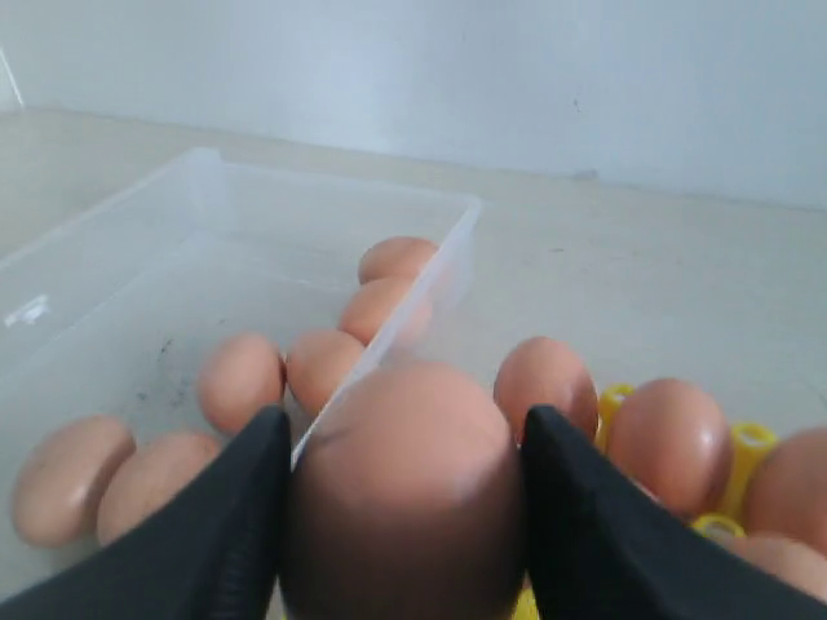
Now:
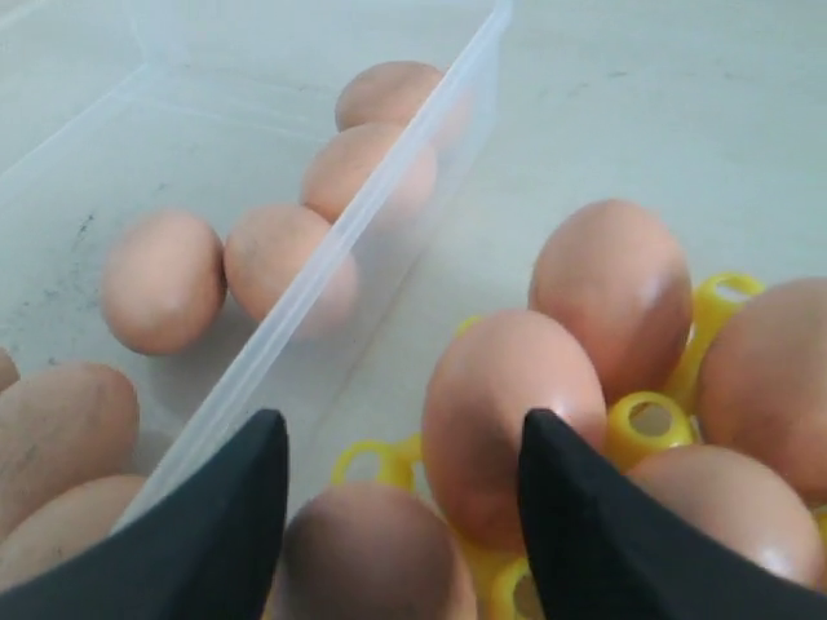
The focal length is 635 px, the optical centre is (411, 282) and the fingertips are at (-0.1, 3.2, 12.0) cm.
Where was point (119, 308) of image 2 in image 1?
[214, 400]
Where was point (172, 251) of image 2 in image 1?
[253, 360]
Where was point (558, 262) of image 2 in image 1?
[509, 376]
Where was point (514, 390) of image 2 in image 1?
[494, 442]
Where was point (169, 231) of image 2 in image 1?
[250, 346]
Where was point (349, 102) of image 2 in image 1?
[370, 263]
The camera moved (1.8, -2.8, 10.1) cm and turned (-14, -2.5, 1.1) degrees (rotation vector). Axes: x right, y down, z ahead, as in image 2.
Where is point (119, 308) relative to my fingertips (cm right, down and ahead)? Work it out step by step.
Match in image 1: (214, 400)
Lens distortion: small
Corrected for the turn = (214, 400) rotated by (14, 2.5, -1.1) degrees = (248, 246)
Disparity in x = 248 - 119 = 129 px
Pixels from centre = 248 - 411 = -163 px
Depth = (focal length · move right - pixels from centre · move ahead) / disparity = (635 · 1.8 - (-163) · 10.1) / 129 = (1143 - (-1646.3)) / 129 = 2789.3 / 129 = 21.6 cm
Right of the camera = (x - centre x) · depth / focal length = (119 - 411) · 21.6 / 635 = -9.9 cm
Down from the camera = (y - centre y) · depth / focal length = (308 - 282) · 21.6 / 635 = 0.9 cm
From the fingertips = (right, down, depth) - fingertips = (-9.9, 0.9, 21.6) - (-0.1, 3.2, 12.0) = (-9.8, -2.3, 9.6) cm
Would closing now pinch that exact spot? no
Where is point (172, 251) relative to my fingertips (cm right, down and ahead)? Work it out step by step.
Match in image 1: (253, 360)
Lens distortion: small
Corrected for the turn = (253, 360) rotated by (14, 2.5, -1.1) degrees = (282, 207)
Disparity in x = 282 - 172 = 110 px
Pixels from centre = 282 - 411 = -129 px
Depth = (focal length · move right - pixels from centre · move ahead) / disparity = (635 · 1.8 - (-129) · 10.1) / 110 = (1143 - (-1302.9)) / 110 = 2445.9 / 110 = 22.2 cm
Right of the camera = (x - centre x) · depth / focal length = (172 - 411) · 22.2 / 635 = -8.4 cm
Down from the camera = (y - centre y) · depth / focal length = (251 - 282) · 22.2 / 635 = -1.1 cm
From the fingertips = (right, down, depth) - fingertips = (-8.4, -1.1, 22.2) - (-0.1, 3.2, 12.0) = (-8.3, -4.3, 10.2) cm
Would closing now pinch that exact spot? no
